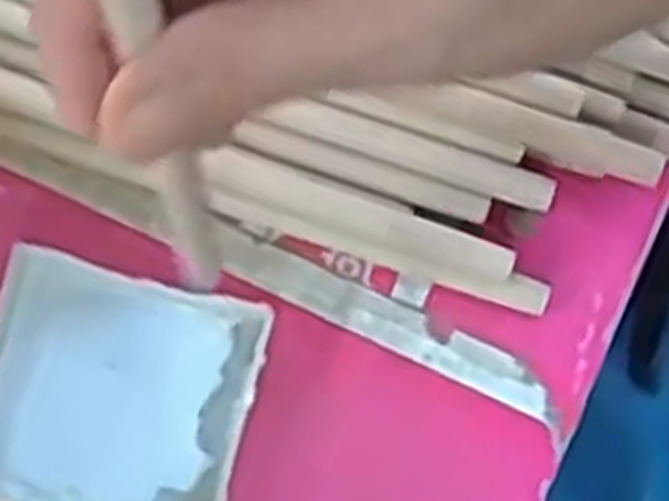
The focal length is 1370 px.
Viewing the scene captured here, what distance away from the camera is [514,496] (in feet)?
1.282

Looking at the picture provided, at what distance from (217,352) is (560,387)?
9.9 centimetres

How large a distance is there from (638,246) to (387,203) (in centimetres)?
7.6

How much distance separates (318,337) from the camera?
0.395 metres

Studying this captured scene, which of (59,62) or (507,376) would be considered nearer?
(59,62)

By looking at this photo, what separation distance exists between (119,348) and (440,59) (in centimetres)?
16.9

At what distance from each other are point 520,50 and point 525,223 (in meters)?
0.147

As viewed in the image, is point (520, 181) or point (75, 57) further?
point (520, 181)

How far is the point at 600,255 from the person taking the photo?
403 mm

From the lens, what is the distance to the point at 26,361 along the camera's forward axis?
0.381 m

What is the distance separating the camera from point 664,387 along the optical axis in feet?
1.505

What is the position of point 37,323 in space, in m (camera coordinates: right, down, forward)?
(-0.084, 0.021, 0.383)

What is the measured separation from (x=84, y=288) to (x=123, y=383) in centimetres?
2.9

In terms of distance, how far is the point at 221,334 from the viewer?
1.280 ft

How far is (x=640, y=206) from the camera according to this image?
1.323 feet

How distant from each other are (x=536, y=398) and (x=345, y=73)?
17.0 centimetres

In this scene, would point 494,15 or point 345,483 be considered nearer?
point 494,15

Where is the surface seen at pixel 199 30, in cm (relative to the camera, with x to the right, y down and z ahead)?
(-2.5, -4.0, 24.9)

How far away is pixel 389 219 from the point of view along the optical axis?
1.276ft

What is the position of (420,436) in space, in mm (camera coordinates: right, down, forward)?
(25, 53, 394)

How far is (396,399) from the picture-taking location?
0.395 m
